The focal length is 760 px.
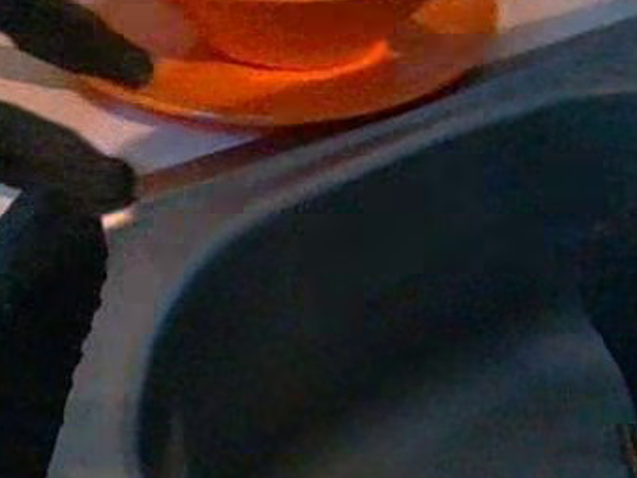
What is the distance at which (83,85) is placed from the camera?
32.8 centimetres

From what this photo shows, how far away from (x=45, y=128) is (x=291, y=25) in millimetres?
104

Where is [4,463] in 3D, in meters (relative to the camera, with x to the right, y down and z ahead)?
(-0.030, 0.021, 0.073)

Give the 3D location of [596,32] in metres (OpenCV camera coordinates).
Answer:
(0.149, -0.111, 0.399)

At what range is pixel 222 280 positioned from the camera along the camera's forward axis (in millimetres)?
259

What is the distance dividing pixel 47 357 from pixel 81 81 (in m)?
0.274

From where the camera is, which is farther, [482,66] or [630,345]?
[482,66]

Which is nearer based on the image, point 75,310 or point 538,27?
point 75,310

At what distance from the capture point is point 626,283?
0.094 metres

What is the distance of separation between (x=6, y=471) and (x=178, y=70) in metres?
0.276

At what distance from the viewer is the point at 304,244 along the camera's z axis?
291 mm

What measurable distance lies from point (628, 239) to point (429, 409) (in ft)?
1.021

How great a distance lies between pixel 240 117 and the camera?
30.1 cm

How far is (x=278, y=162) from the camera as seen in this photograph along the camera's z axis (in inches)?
11.45

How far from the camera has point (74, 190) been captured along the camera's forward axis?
9.79 inches

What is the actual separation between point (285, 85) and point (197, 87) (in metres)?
0.039

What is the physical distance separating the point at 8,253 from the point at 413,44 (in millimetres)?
312

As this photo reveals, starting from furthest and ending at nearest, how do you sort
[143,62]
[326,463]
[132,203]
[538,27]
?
[538,27], [326,463], [143,62], [132,203]

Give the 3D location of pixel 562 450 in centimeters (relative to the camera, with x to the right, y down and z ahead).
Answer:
(12.7, 11.0, 40.6)

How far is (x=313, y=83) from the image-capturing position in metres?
0.332

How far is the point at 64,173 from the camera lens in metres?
0.248

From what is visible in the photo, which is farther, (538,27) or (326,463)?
(538,27)

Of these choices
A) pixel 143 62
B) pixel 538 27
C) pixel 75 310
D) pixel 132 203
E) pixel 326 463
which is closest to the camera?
pixel 75 310
